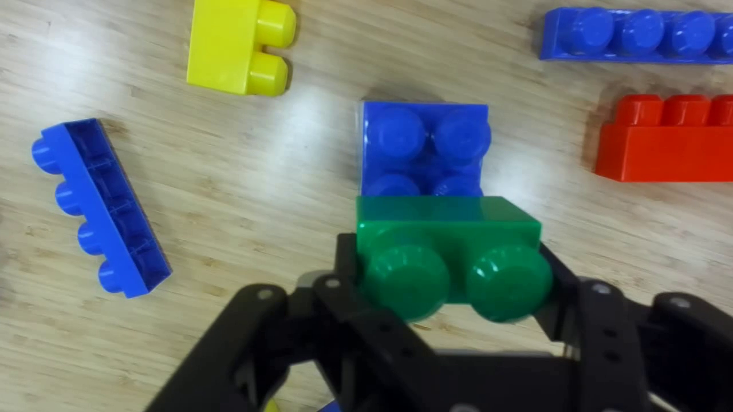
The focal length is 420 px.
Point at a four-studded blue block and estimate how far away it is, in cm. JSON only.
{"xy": [72, 150], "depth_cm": 27.2}
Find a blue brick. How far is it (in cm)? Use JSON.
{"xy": [426, 138], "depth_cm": 20.4}
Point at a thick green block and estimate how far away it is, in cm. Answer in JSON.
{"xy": [449, 248], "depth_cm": 14.1}
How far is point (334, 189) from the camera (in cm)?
32.0
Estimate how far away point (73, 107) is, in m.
0.30
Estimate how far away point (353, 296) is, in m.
0.12
